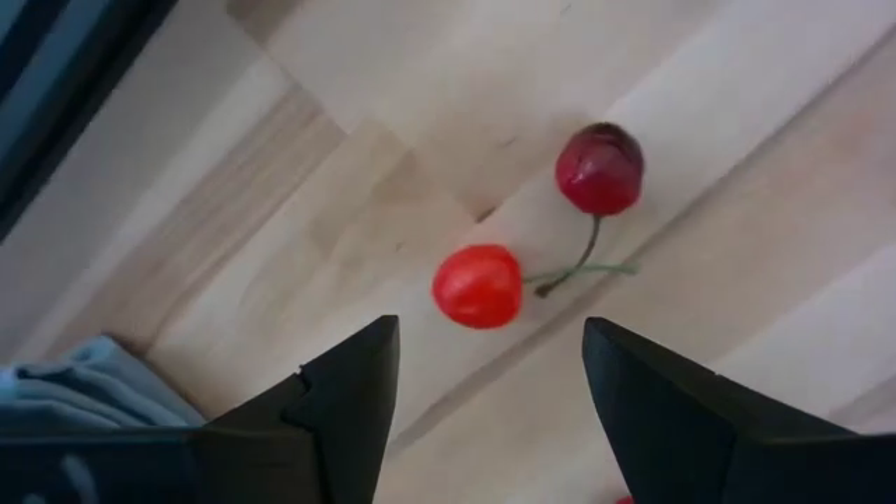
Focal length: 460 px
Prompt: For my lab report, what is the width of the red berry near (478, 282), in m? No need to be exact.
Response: roughly 0.02 metres

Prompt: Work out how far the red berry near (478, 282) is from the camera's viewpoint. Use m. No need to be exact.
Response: roughly 0.12 metres

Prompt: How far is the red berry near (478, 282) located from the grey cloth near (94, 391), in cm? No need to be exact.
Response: roughly 12 centimetres

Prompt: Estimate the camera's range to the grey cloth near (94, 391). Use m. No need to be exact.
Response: roughly 0.13 metres

